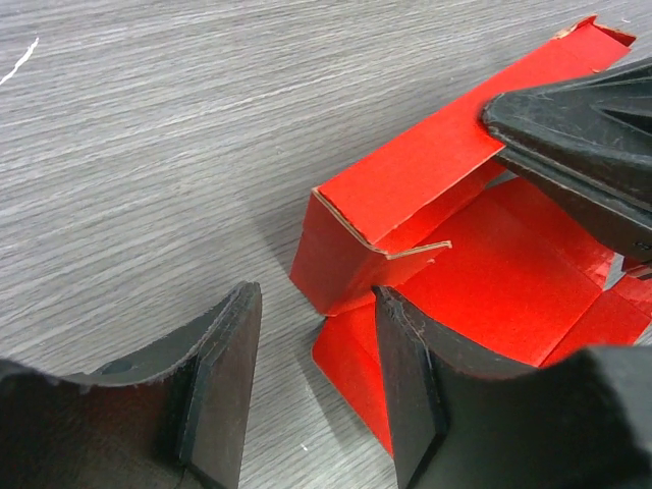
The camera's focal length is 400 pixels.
depth diff the spot at pixel x=344, y=35 - the spot at pixel x=166, y=313 (meters) = 0.055
the spot at pixel x=128, y=214 distance from lens (meters) = 0.167
range to the spot at pixel x=206, y=99 (meters) = 0.187
range to the spot at pixel x=420, y=94 (meters) = 0.226
